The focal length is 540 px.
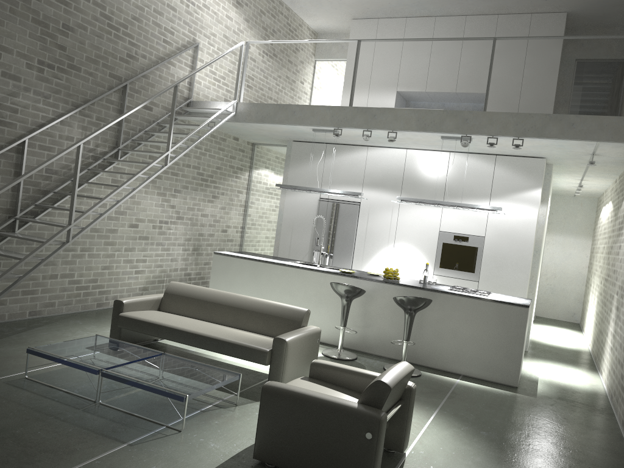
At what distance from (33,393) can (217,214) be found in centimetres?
592

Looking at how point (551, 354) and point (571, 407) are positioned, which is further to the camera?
point (551, 354)

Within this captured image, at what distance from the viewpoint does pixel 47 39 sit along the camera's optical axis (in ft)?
20.7

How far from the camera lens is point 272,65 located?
11033mm

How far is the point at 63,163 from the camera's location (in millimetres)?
6729

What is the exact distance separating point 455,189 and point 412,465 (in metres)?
5.44

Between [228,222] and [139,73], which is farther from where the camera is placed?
[228,222]

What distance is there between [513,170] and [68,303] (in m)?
6.60

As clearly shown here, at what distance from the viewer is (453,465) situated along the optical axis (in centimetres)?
396

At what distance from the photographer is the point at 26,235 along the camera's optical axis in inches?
237

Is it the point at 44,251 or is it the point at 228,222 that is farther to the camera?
the point at 228,222

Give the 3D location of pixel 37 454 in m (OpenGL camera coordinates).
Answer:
(-1.69, -1.36, -3.32)

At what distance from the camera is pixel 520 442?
4.60 m

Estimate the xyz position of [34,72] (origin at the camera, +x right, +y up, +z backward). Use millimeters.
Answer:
(-3192, 1853, -6214)

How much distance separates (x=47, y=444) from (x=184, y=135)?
16.5 ft

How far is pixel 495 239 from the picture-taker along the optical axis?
8.24 meters

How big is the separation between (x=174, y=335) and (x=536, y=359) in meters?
5.50

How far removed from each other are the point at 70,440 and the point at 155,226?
203 inches

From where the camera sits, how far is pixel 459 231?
846 cm

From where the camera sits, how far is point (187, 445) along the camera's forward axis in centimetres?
372

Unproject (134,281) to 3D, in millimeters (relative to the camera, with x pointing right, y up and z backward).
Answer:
(-2686, -723, -8172)

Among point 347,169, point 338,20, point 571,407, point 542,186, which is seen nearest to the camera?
point 571,407

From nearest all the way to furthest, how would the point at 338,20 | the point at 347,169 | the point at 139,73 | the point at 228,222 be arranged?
1. the point at 139,73
2. the point at 347,169
3. the point at 228,222
4. the point at 338,20
